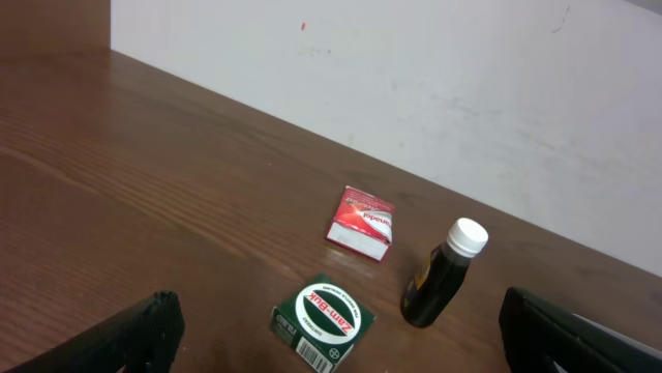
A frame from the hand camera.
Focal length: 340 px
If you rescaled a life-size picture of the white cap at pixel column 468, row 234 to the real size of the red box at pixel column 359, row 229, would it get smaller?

No.

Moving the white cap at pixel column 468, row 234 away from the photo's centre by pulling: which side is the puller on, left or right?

Right.

